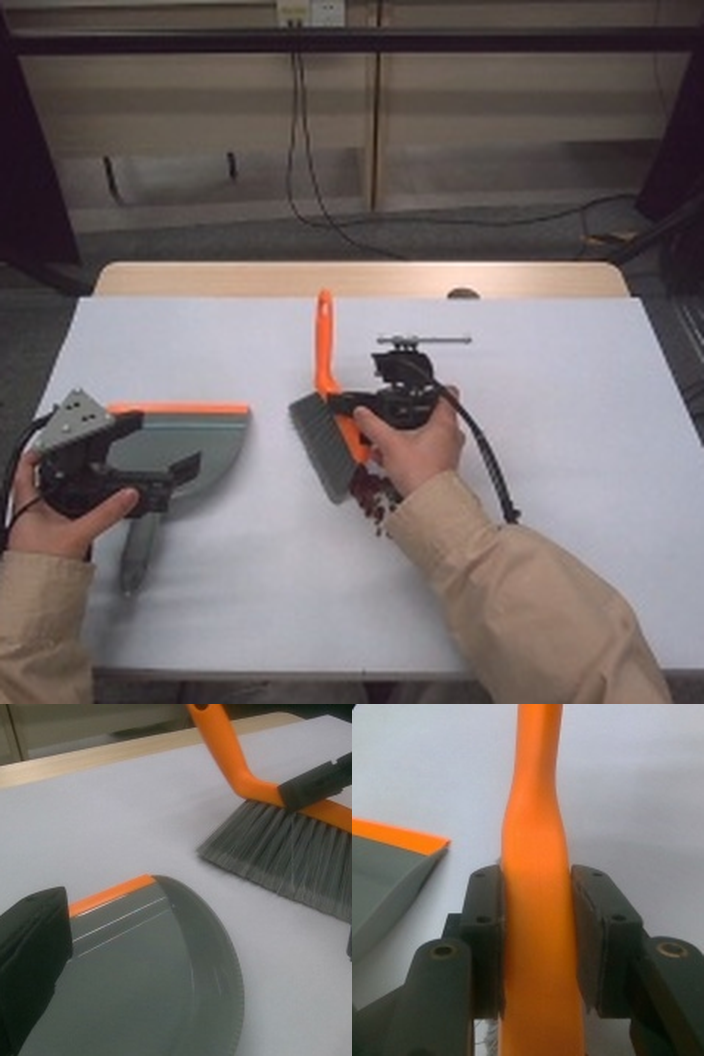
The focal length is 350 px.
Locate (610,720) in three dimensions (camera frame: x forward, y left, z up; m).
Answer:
(0.201, -0.047, 0.090)

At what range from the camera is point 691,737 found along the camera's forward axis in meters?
0.174

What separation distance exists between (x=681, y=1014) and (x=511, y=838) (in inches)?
2.32

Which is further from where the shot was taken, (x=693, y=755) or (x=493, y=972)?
(x=693, y=755)

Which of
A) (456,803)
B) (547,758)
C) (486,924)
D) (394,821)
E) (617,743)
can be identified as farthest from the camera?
(394,821)

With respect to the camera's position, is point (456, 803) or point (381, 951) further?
point (456, 803)

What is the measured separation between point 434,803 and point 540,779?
0.162 meters

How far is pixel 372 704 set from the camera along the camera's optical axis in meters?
0.367

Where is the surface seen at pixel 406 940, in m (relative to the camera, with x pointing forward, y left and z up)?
(0.198, 0.070, -0.034)

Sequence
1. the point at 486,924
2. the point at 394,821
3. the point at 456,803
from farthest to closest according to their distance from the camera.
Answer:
the point at 394,821 > the point at 456,803 > the point at 486,924

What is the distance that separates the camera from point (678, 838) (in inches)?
6.09

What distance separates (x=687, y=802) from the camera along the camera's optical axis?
16.0 cm

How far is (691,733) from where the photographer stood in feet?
0.572

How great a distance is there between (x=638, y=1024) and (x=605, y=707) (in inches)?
7.44

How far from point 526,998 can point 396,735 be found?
0.995ft

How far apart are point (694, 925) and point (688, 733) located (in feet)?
0.319

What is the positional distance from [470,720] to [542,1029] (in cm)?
24.8

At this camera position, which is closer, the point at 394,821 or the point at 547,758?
the point at 547,758

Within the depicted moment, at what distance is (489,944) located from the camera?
75mm

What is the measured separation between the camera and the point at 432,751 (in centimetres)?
27.2

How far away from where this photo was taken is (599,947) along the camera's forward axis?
78 mm

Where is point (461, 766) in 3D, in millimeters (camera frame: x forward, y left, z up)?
(246, 48, 81)

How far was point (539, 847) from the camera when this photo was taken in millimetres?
94
